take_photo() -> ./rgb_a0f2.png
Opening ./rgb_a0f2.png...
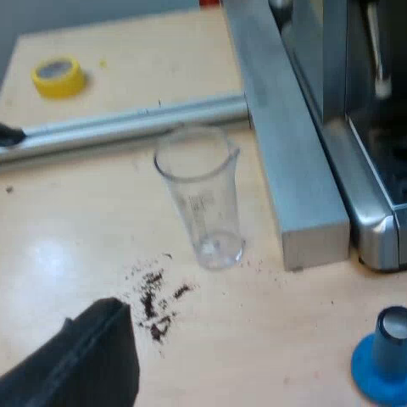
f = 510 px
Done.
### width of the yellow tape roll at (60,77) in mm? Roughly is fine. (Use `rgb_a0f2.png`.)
My estimate is 54 mm.

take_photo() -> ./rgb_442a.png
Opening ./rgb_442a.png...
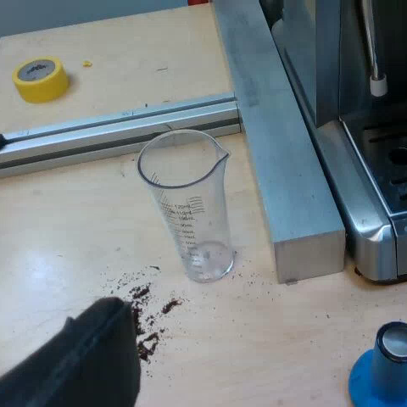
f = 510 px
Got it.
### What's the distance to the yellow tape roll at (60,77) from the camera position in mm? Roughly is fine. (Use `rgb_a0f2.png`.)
Maybe 590 mm.

